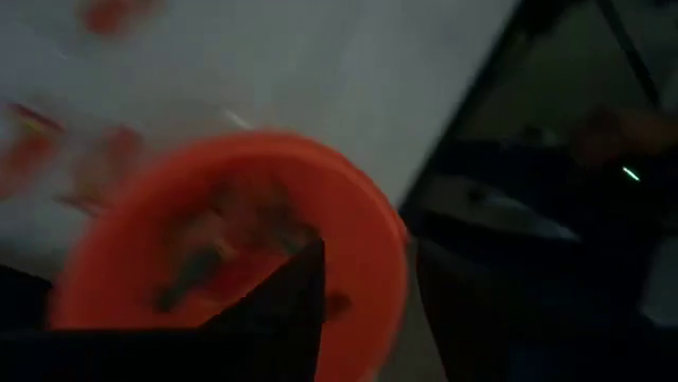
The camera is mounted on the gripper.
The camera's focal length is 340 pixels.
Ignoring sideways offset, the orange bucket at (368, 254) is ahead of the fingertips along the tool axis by 0.064 m.
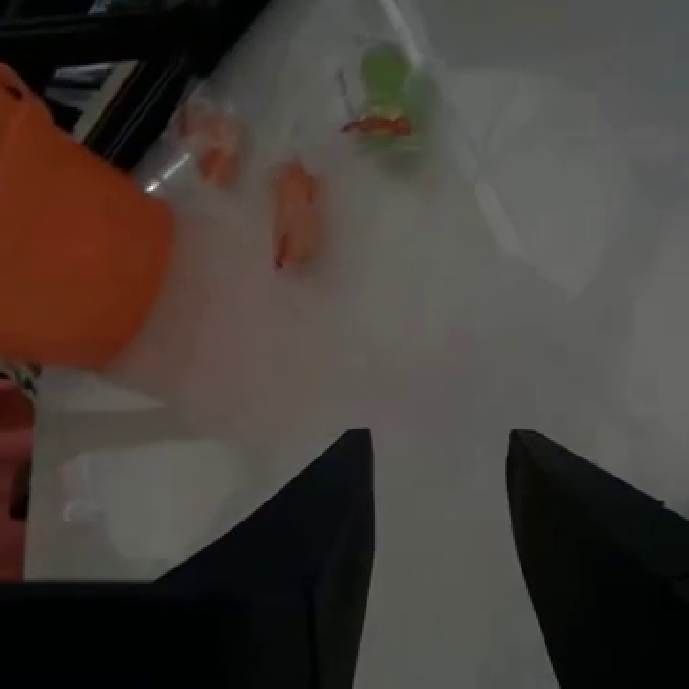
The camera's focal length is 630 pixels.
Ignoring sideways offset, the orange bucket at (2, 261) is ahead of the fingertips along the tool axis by 0.171 m.
